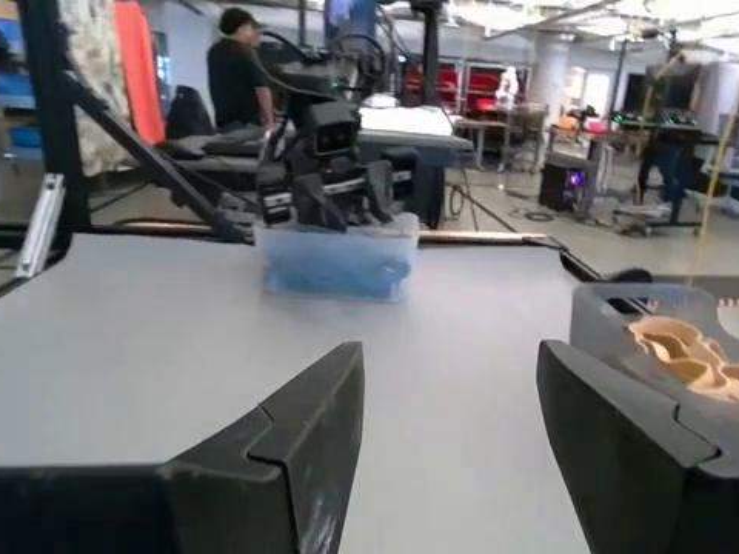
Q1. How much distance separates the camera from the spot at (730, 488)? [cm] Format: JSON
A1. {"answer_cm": 5.0}

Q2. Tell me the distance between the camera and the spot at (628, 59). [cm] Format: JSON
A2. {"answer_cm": 446.5}

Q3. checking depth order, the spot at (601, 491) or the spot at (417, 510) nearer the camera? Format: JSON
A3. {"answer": "spot at (601, 491)"}

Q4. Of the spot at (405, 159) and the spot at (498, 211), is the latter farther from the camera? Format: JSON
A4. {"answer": true}

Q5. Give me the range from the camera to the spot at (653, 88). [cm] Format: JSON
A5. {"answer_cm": 421.9}

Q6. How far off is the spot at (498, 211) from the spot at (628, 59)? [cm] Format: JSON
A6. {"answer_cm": 186.8}

